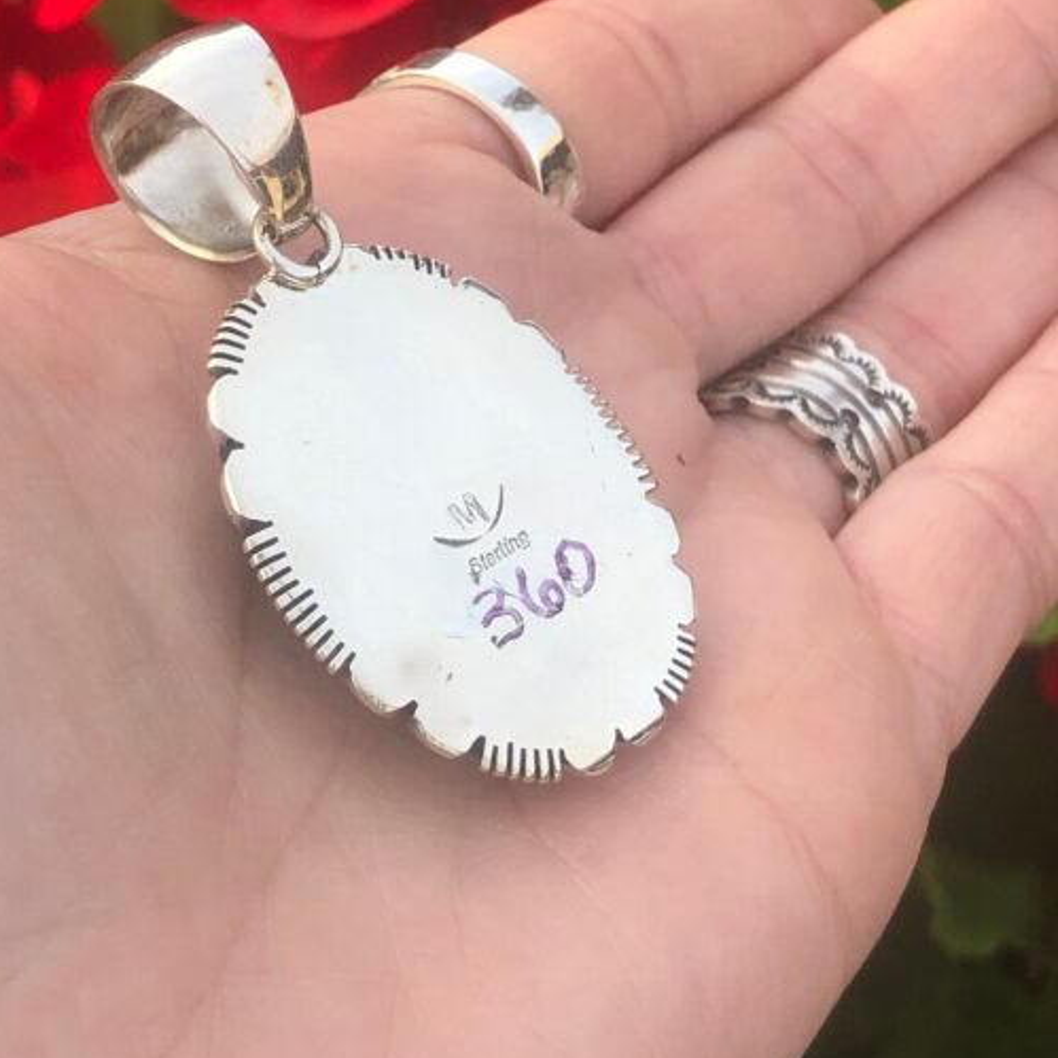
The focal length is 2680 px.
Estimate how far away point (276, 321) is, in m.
0.179
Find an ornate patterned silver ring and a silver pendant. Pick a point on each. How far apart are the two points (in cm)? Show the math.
Ornate patterned silver ring: at (830, 403), depth: about 21.3 cm
Silver pendant: at (422, 473), depth: about 17.9 cm
Difference in the image plane: about 3.3 cm
Depth difference = 21.3 - 17.9 = 3.4 cm
Straight-line distance = sqrt(difference in the image plane^2 + depth difference^2) = sqrt(3.3^2 + 3.4^2) = 4.7 cm
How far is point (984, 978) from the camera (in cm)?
24.0
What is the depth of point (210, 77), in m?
0.178
